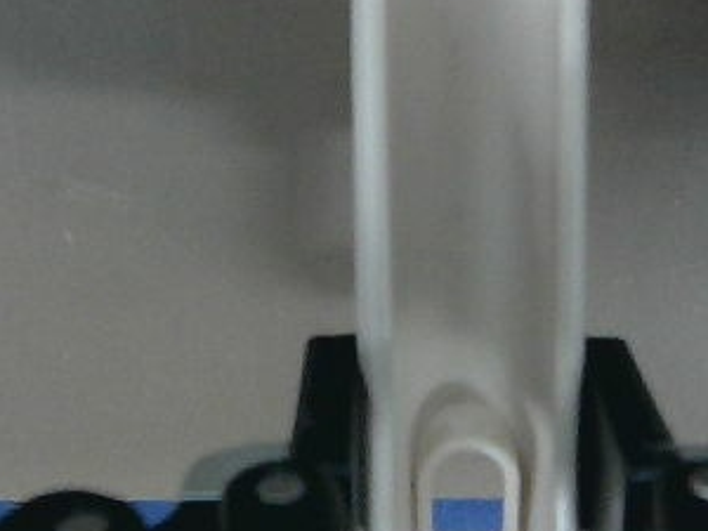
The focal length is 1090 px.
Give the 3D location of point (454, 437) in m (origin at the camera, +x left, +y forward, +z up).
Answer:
(-0.015, 0.160, -0.025)

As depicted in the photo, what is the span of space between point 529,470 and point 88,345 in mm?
117

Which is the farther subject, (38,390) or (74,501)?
(38,390)

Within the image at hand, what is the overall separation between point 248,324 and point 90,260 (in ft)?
0.119

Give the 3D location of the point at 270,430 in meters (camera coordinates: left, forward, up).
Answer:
(0.019, 0.249, -0.037)

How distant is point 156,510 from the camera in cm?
25.8

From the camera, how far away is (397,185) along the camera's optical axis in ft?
0.527

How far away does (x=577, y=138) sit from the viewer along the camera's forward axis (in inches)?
6.15

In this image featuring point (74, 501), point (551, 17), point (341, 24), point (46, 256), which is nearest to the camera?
point (74, 501)

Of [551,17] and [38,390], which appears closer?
[551,17]

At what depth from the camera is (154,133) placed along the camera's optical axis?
0.222 metres

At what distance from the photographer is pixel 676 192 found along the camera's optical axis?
225 millimetres

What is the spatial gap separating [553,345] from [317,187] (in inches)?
3.26

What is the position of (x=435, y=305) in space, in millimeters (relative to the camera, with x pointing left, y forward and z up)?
(-12, 164, -6)

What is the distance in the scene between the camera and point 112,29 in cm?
21.3

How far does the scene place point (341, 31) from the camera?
21.2 cm

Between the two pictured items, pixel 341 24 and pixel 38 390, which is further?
pixel 38 390

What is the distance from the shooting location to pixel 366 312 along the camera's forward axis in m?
0.159

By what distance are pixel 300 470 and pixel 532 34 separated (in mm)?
76

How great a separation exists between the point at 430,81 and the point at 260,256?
0.083 m

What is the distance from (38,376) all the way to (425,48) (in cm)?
13.1

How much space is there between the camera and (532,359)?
16.0cm

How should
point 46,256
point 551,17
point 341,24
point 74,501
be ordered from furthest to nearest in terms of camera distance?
1. point 46,256
2. point 341,24
3. point 551,17
4. point 74,501
